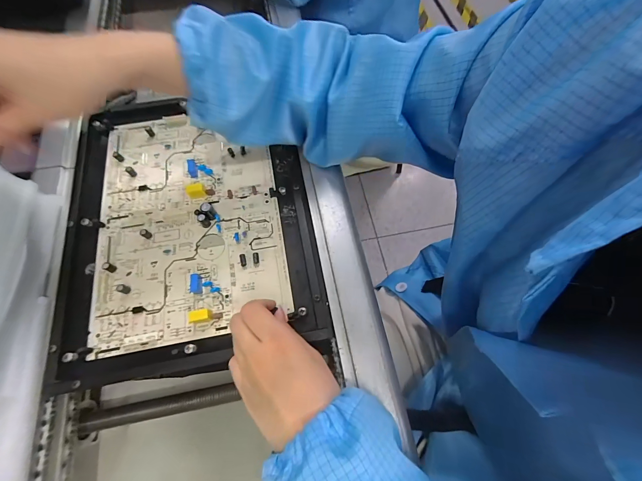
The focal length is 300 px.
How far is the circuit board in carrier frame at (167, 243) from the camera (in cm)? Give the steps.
Opposite edges: (176, 100), (176, 376)
Real size: about 31.1 cm
Size in pixels = 376 - 100 = 276 px
Distance = focal length * real size / size in pixels = 300 * 31.1 / 276 = 33.8 cm
